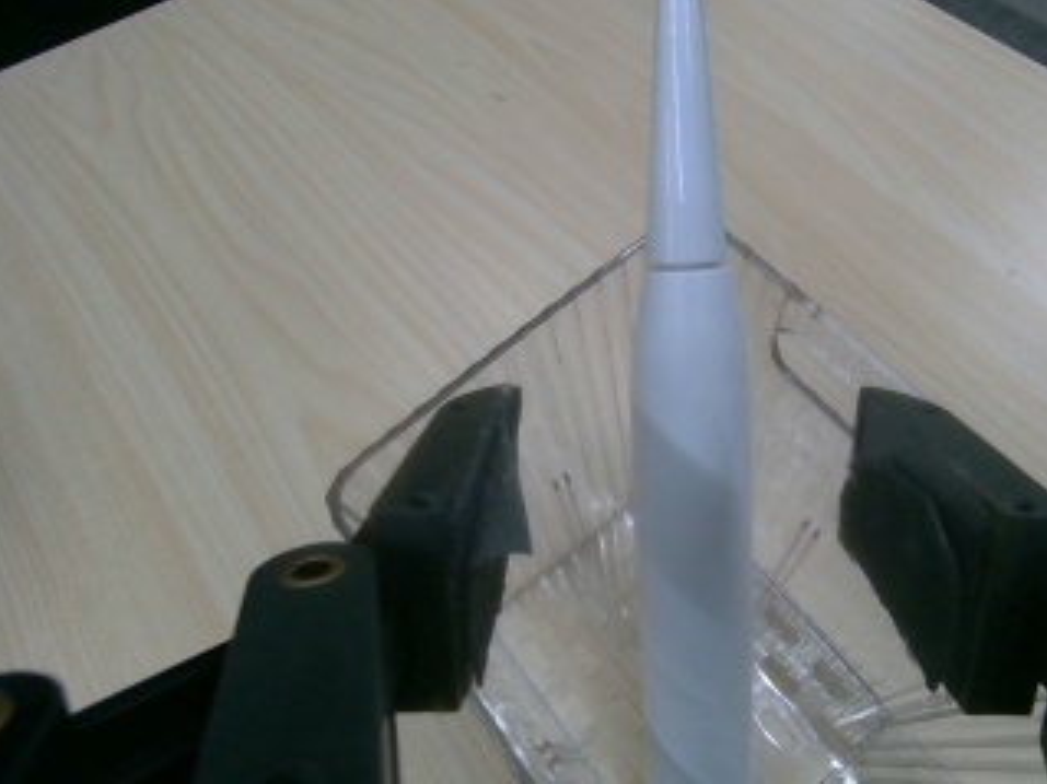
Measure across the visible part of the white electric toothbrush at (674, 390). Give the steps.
Real span ≈ 2.2 cm
Endpoints: (633, 391), (747, 389)
Apparent span = sqrt((747 - 633)^2 + (391 - 389)^2) = 114 px
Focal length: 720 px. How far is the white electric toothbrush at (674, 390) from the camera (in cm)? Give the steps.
Depth = focal length * real span / apparent span = 720 * 2.2 / 114 = 13.9 cm
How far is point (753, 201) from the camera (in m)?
0.29
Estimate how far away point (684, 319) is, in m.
0.13
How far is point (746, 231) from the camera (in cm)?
28.6
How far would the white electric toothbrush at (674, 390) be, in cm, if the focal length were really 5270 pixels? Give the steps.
Depth = focal length * real span / apparent span = 5270 * 2.2 / 114 = 101.7 cm
